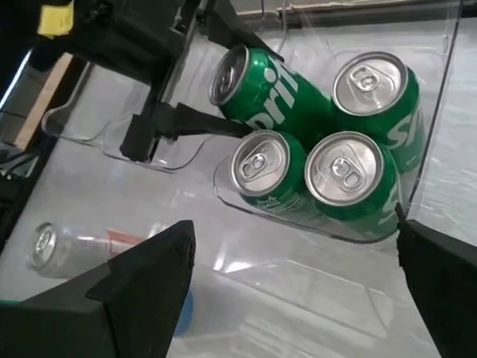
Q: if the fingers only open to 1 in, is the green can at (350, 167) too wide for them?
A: Yes.
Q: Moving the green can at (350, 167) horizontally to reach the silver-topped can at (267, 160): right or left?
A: Left.
